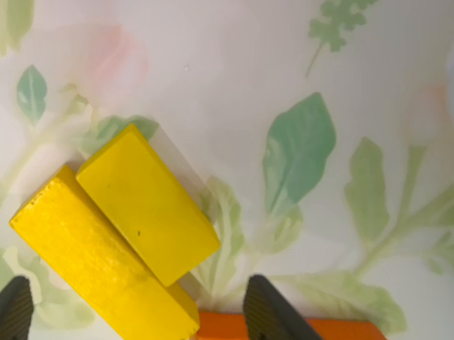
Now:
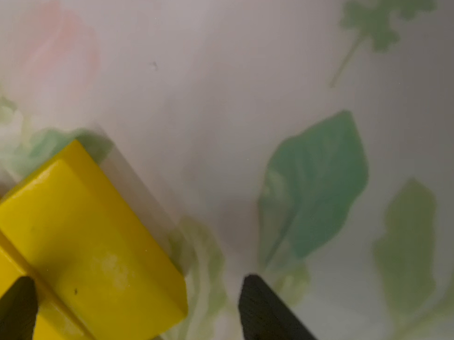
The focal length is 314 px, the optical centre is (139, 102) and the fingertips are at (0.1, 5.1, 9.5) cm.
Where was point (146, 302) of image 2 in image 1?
[190, 238]
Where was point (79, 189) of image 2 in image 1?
[144, 153]
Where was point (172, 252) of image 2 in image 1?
[202, 206]
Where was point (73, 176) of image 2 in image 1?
[139, 144]
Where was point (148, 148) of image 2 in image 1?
[184, 127]
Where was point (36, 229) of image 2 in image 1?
[111, 186]
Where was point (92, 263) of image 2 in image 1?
[152, 209]
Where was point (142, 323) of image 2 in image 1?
[187, 255]
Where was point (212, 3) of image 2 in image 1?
[224, 24]
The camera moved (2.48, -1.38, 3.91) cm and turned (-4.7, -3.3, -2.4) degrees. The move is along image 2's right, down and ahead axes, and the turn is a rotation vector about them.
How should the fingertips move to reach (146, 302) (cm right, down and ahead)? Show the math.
Same point in image 1: (190, 238)
Lens distortion: small
With the camera's turn undone = (190, 238) rotated by (4.7, 3.3, 2.4) degrees = (202, 212)
Shift in y = 212 - 302 = -90 px
Pixels from centre = 212 - 102 = 110 px
Depth = (focal length * move down - pixels from centre * move ahead) / shift = (314 * (-1.38) - 110 * 3.91) / (-90) = (-433.32 - 430.1) / (-90) = -863.42 / (-90) = 9.6 cm
Right of the camera ≈ 0.2 cm
Down from the camera ≈ 5.7 cm
From the fingertips = (right, down, depth) - fingertips = (0.2, 5.7, 9.6) - (0.1, 5.1, 9.5) = (0.1, 0.6, 0.1) cm
If I closed now, would that point be between the fingertips? yes
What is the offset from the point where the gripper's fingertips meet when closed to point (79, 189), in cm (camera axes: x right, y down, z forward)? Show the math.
Same point in image 1: (144, 153)
Lens distortion: small
With the camera's turn undone = (144, 153) rotated by (4.7, 3.3, 2.4) degrees = (160, 127)
Shift in x = 160 - 79 = 81 px
Pixels from centre = 160 - 139 = 21 px
Depth = (focal length * move right - pixels from centre * move ahead) / shift = (314 * 2.48 - 21 * 3.91) / 81 = (778.72 - 82.11) / 81 = 696.61 / 81 = 8.6 cm
Right of the camera ≈ -1.6 cm
Down from the camera ≈ 2.2 cm
From the fingertips = (right, down, depth) - fingertips = (-1.6, 2.2, 8.6) - (0.1, 5.1, 9.5) = (-1.7, -2.9, -0.9) cm
If I closed now, would that point be between the fingertips? no
